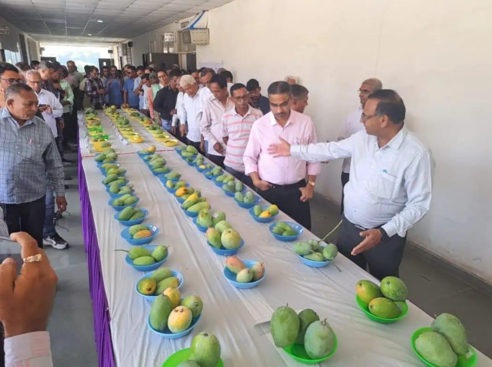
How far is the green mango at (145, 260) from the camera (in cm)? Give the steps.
Opposite edges: (132, 262), (154, 259)
True size ≈ 9.2 cm
Apparent size = √((154 - 132)² + (262 - 259)²) = 22 px
Focal length ≈ 340 px
Depth = focal length · true size / apparent size = 340 · 9.2 / 22 = 142.2 cm
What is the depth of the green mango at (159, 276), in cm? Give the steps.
Opposite edges: (151, 278), (170, 269)
True size ≈ 8.2 cm
Apparent size = √((170 - 151)² + (278 - 269)²) = 21 px
Depth = focal length · true size / apparent size = 340 · 8.2 / 21 = 132.8 cm
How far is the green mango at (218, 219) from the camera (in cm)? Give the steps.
Opposite edges: (214, 212), (214, 226)
True size ≈ 7.5 cm
Apparent size = 226 - 212 = 14 px
Depth = focal length · true size / apparent size = 340 · 7.5 / 14 = 182.1 cm
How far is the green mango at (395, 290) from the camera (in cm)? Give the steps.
Opposite edges: (380, 289), (407, 289)
True size ≈ 9.6 cm
Apparent size = 407 - 380 = 27 px
Depth = focal length · true size / apparent size = 340 · 9.6 / 27 = 120.9 cm
